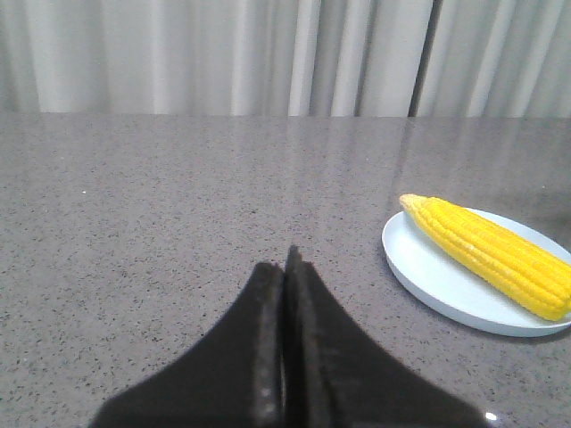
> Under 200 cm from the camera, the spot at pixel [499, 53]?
Yep
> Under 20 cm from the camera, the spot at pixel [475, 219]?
Nope
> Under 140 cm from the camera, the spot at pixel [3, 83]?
Yep
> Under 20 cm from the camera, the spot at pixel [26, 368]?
Nope
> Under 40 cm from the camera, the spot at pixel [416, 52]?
Nope
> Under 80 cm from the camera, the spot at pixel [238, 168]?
Yep
